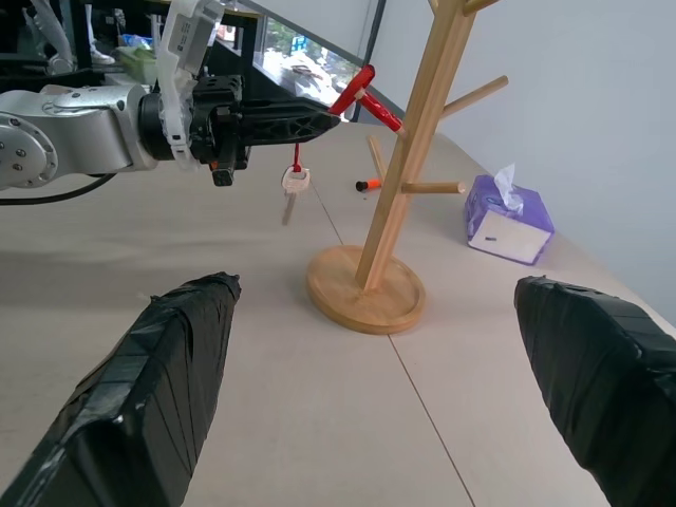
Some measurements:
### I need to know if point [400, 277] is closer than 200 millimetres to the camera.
no

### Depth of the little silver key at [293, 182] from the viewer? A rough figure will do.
Relative to the camera, the little silver key at [293, 182] sits at a depth of 411 millimetres.

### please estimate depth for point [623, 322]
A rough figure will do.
The distance between the camera and point [623, 322] comes out to 70 millimetres.

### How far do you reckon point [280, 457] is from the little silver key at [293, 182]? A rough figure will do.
A straight line from point [280, 457] to the little silver key at [293, 182] would be 247 millimetres long.

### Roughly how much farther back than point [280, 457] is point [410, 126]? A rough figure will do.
Compared with point [280, 457], point [410, 126] is farther from the lens by 57 millimetres.

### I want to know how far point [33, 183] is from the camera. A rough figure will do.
Seen from the camera, point [33, 183] lies at a depth of 298 millimetres.

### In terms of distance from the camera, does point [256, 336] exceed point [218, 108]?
yes

